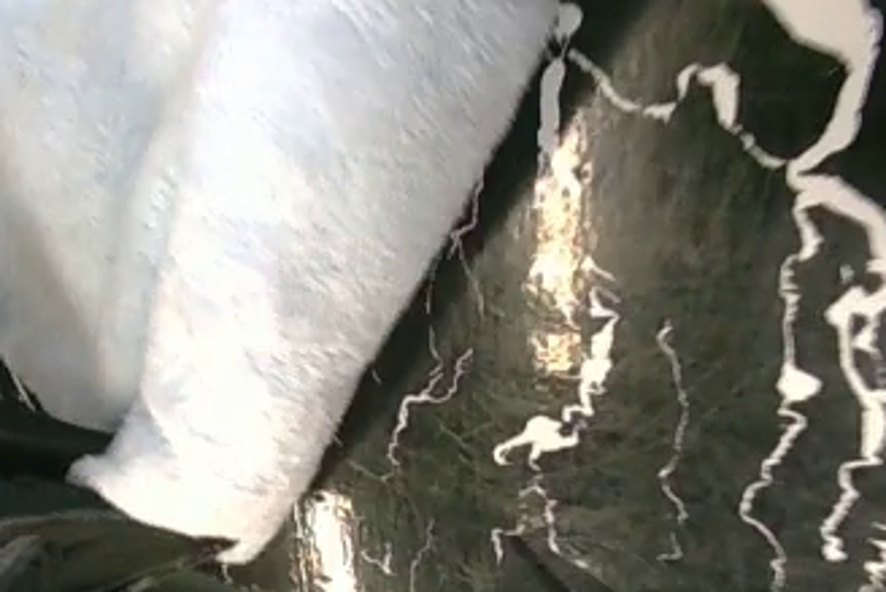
Prompt: Is my end effector aligned on the plain light blue terry towel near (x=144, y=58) inside 1 cm?
Options: No | Yes
Response: No

Prompt: Along the approach direction, how far is the plain light blue terry towel past the fingertips?
Options: 28.2 cm | 13.0 cm
Response: 13.0 cm

